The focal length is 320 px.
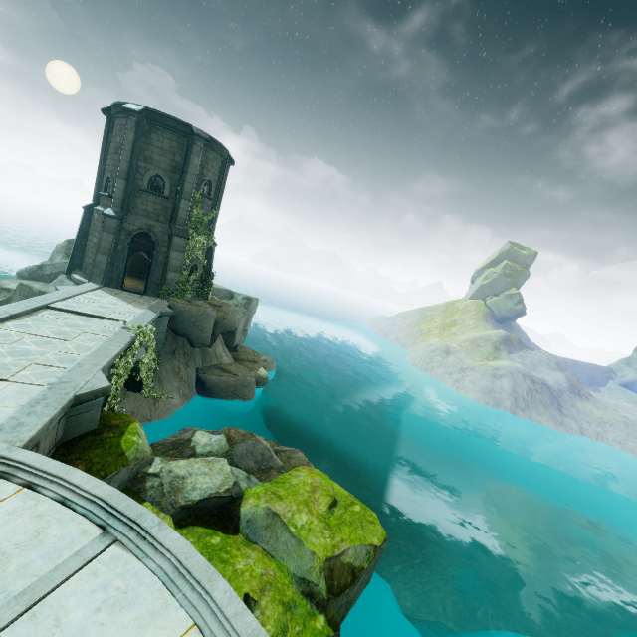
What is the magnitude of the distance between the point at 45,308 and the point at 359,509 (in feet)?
43.5

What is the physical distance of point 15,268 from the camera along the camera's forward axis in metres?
74.2

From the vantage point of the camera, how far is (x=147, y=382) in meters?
15.6

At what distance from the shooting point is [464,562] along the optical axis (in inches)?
793

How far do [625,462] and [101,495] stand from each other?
46243 mm

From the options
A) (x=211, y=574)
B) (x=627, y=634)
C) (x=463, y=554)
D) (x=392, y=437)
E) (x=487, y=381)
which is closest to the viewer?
(x=211, y=574)

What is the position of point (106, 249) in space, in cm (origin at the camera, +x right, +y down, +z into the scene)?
(-1156, -378, 1741)

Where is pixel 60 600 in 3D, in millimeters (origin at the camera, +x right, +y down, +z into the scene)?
(-2786, 3044, 3436)

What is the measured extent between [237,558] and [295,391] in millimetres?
31932

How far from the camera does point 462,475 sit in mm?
29312

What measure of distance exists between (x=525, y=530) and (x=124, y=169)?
37084 mm

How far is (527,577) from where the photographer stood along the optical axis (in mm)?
22391

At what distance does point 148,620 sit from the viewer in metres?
3.49

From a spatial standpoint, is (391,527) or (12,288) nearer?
(12,288)

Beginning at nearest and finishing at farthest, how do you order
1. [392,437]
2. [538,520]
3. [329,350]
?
[538,520]
[392,437]
[329,350]

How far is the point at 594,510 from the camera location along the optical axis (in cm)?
2669

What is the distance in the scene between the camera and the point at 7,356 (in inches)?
315

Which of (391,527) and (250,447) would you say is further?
(391,527)

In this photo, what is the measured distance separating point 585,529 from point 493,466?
7.43 meters

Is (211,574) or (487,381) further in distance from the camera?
(487,381)

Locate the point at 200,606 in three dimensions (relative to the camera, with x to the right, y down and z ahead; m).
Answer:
(-1.37, 3.34, 3.69)

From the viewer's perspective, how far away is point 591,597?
20.0 m

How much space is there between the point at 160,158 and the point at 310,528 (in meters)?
19.1
